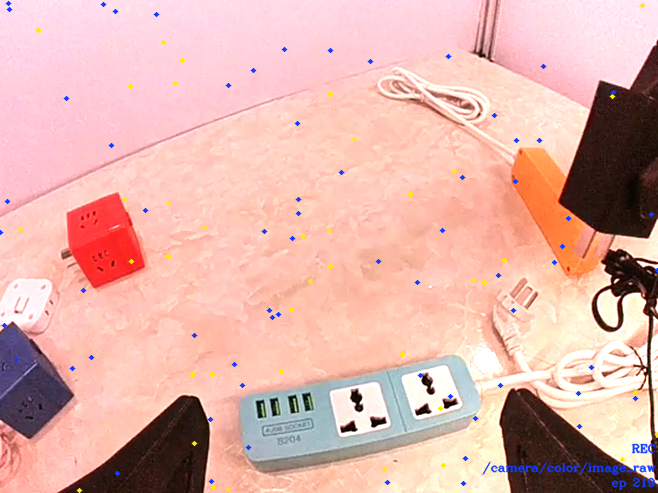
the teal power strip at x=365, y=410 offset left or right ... Right by 1.0 cm
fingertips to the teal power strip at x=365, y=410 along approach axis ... 10.3 cm
